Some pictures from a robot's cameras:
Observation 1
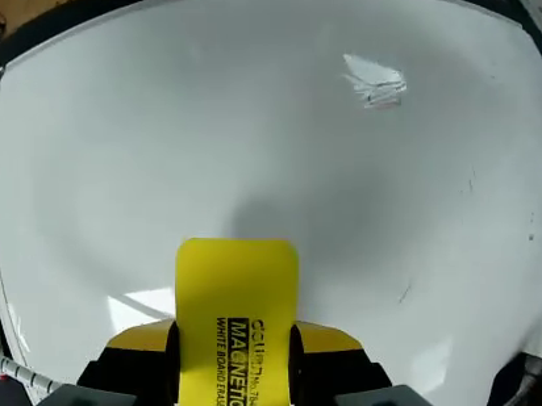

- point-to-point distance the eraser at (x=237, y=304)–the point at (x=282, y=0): 257mm
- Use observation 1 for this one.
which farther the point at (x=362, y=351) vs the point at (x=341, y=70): The point at (x=341, y=70)
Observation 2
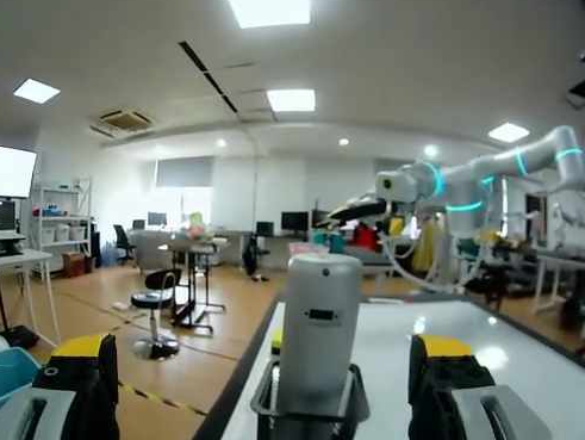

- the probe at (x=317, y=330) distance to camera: 138mm
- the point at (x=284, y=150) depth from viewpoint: 4997mm
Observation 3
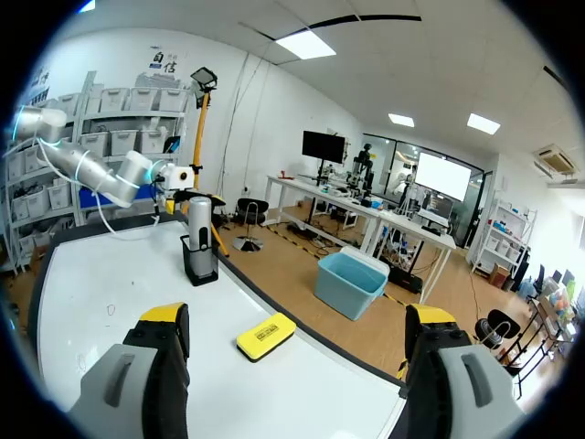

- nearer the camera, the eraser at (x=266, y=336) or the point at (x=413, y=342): The point at (x=413, y=342)
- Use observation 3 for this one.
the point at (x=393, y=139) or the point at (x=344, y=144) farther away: The point at (x=393, y=139)
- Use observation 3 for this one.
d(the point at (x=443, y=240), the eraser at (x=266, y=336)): 1683mm
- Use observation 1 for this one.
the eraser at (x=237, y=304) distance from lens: 94mm
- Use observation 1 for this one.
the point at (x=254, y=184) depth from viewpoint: 188mm
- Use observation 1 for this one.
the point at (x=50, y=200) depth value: 167mm
